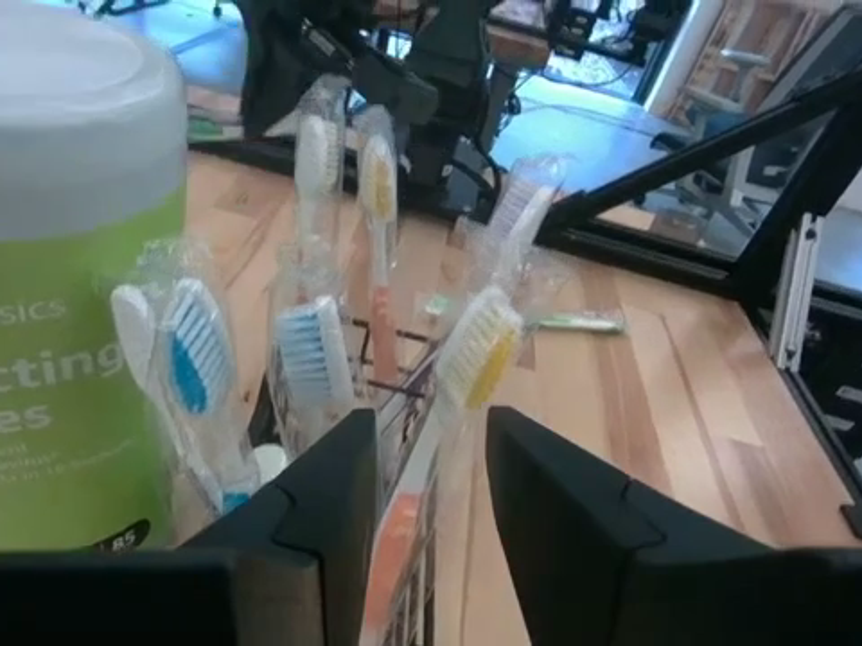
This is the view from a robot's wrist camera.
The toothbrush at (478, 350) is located 3.7 cm from the end effector's fingertips.
